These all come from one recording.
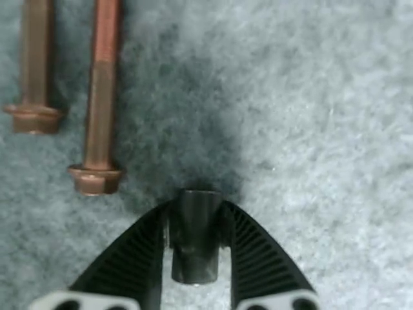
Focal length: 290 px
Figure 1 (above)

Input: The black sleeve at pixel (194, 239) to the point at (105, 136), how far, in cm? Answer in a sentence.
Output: That's roughly 4.9cm.
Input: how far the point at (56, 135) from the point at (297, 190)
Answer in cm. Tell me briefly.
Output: ~9.8cm
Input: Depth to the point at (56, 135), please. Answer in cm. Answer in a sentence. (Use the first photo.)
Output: I'd say 11.2cm.
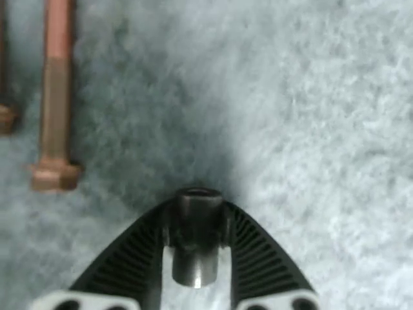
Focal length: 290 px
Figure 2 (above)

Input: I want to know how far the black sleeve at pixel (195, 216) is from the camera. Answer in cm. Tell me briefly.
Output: Maybe 10.1cm.
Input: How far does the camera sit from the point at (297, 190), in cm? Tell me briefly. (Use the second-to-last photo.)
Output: 12.2cm.
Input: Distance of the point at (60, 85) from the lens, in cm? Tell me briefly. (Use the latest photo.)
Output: 10.2cm.
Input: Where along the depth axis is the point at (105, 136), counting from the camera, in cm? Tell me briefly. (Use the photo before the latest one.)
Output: Somewhere near 10.6cm.
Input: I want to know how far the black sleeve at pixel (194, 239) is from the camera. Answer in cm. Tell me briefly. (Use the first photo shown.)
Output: About 10.3cm.
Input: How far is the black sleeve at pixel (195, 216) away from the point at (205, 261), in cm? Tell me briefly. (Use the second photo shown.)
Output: Best guess: 1.6cm.
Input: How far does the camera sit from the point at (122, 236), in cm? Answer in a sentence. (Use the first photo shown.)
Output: Its depth is about 9.5cm.
